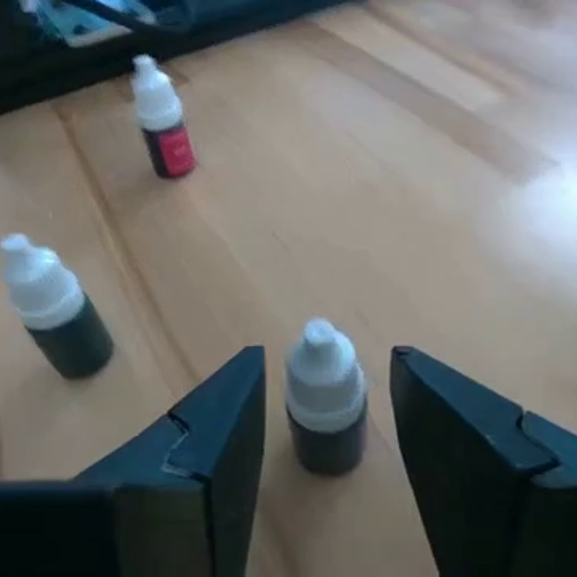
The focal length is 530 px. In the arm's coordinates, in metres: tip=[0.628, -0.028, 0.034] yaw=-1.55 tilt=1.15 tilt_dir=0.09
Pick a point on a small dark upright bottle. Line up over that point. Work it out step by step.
Small dark upright bottle: pixel (327, 398)
Going straight down, the gripper lands at: (341, 376)
Gap right in the image ≈ -0.003 m
Gap up in the image ≈ -0.004 m
Image right, in the arm's axes = (cos(yaw), sin(yaw)) = (cos(-1.55), sin(-1.55)) = (0.021, -1.000)
Image up, in the arm's axes = (-sin(yaw), cos(yaw)) = (1.000, 0.021)
Move = gap right × image right + gap up × image up = -0.003 × (0.021, -1.000) + (-0.004) × (1.000, 0.021) = (-0.004, 0.003) m
Target = tip + move = (0.628, -0.028) + (-0.004, 0.003) = (0.624, -0.025) m
Length of the move = √((-0.004)² + 0.003²) = 0.005 m
Lined up already (within 0.02 m)? 0.005 < 0.02, so yes
